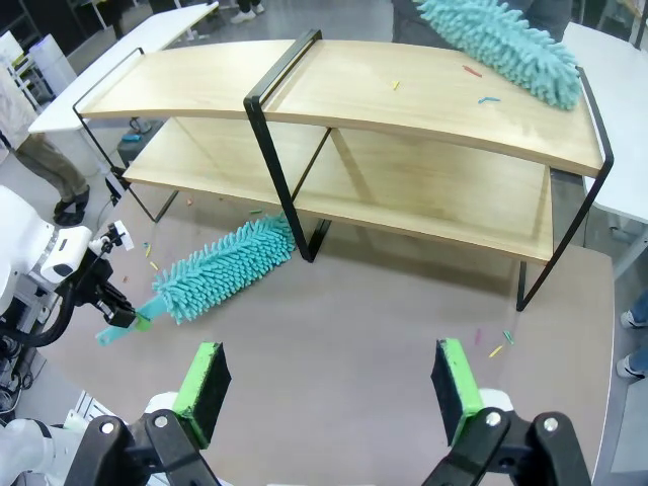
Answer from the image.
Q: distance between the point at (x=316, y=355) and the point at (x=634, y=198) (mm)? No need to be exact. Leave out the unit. 765
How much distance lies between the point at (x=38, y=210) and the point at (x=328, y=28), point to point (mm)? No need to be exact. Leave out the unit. 3022
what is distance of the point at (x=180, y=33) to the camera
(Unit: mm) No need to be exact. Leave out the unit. 1533
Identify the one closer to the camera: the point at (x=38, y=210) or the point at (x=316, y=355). point at (x=316, y=355)
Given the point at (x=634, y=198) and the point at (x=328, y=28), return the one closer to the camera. point at (x=634, y=198)
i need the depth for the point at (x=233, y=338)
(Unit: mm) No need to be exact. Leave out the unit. 630
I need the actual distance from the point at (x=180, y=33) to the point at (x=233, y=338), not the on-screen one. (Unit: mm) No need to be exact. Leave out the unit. 1645
